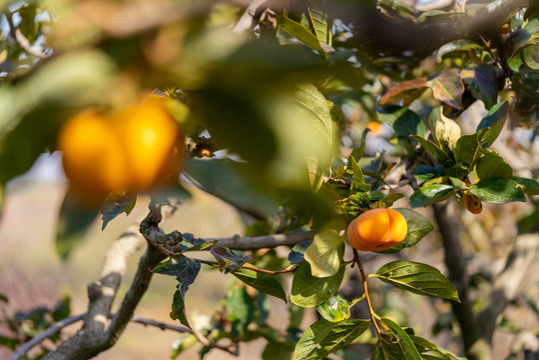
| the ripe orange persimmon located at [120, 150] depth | 0.48m |
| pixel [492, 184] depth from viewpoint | 0.88m |
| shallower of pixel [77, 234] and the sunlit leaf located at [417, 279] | pixel [77, 234] |
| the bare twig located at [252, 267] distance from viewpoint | 0.90m |
